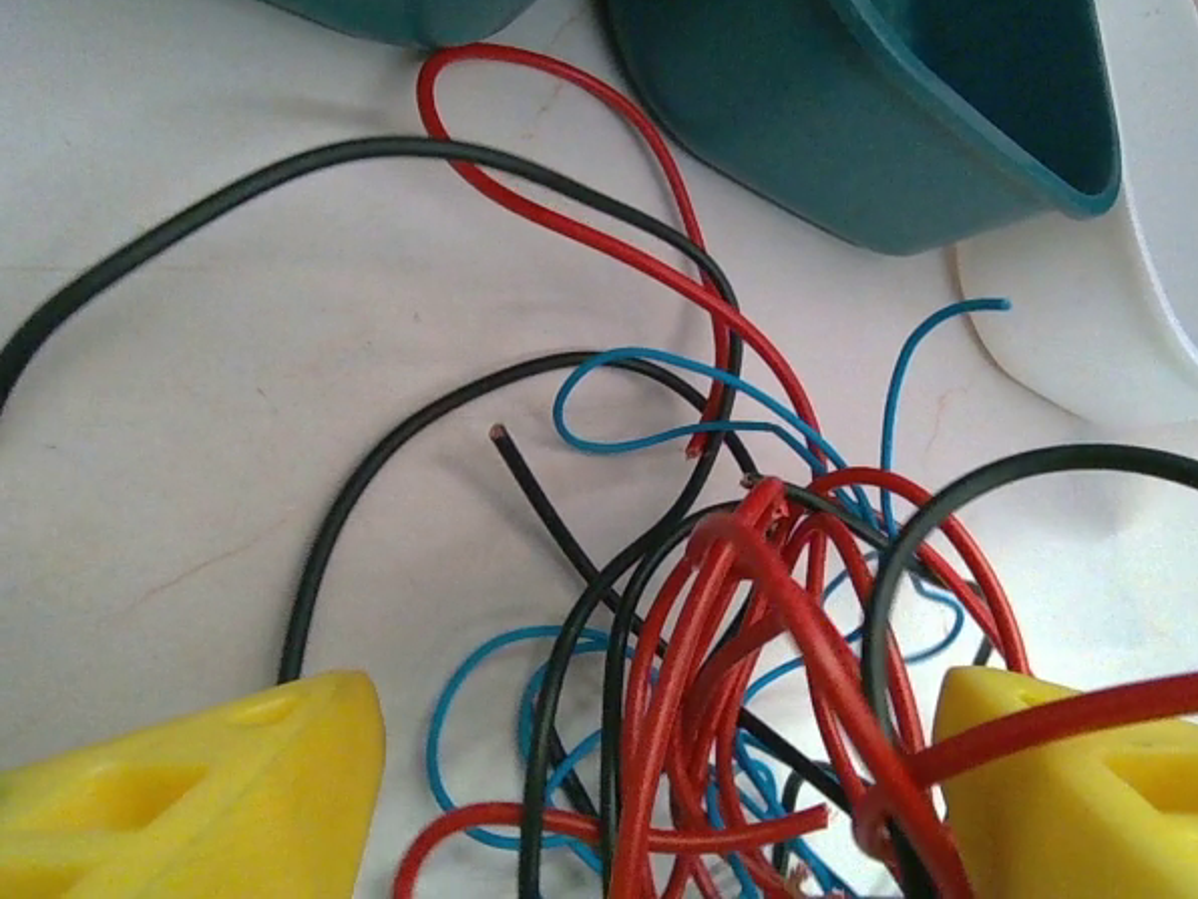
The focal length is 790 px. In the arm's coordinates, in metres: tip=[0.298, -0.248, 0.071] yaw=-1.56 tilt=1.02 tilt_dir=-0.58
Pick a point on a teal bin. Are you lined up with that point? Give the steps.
Teal bin: pixel (905, 85)
Spot straight below the gripper: (440, 705)
Gap right in the image ≈ 0.057 m
Gap up in the image ≈ 0.116 m
Image right, in the arm's axes = (cos(yaw), sin(yaw)) = (cos(-1.56), sin(-1.56)) = (0.011, -1.000)
Image up, in the arm's axes = (-sin(yaw), cos(yaw)) = (1.000, 0.011)
Move = gap right × image right + gap up × image up = 0.057 × (0.011, -1.000) + 0.116 × (1.000, 0.011) = (0.117, -0.056) m
Goal = tip + move = (0.298, -0.248) + (0.117, -0.056) = (0.415, -0.304) m
Distance to move = √(0.117² + (-0.056)²) = 0.130 m
Lined up (within 0.02 m)? 0.130 ≥ 0.02, so no
